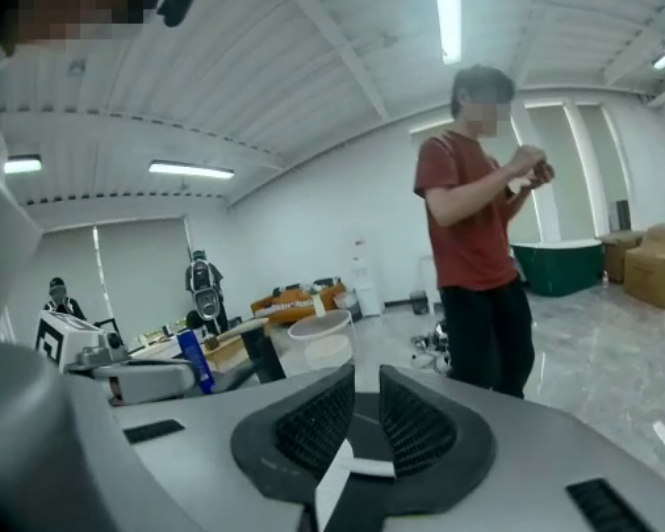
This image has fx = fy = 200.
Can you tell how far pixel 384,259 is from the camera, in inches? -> 119.4
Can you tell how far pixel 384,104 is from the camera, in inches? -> 90.0
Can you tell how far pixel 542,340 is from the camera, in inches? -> 39.8
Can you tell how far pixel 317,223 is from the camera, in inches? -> 136.3
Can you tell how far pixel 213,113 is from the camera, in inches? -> 72.3
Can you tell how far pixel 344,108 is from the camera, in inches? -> 90.6
